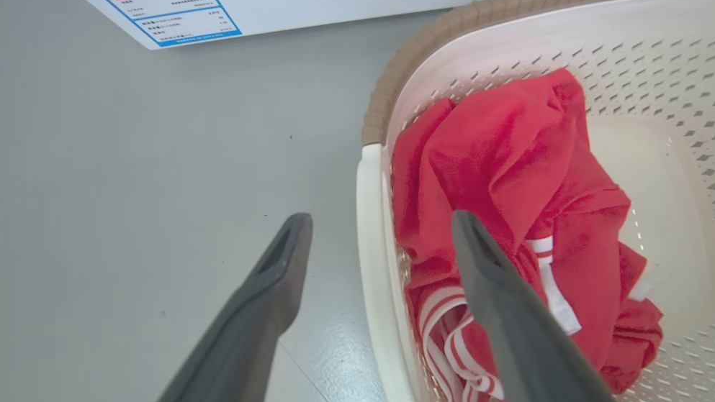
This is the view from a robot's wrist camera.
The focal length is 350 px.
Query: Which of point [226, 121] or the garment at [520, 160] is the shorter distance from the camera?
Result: Of the two, point [226, 121] and the garment at [520, 160], the one nearest the camera is the garment at [520, 160].
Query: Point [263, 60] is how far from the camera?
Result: Looking through the camera, point [263, 60] is about 31 centimeters away.
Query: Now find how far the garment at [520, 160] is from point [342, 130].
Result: The straight-line distance between point [342, 130] and the garment at [520, 160] is 16 centimeters.
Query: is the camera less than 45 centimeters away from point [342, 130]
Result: yes
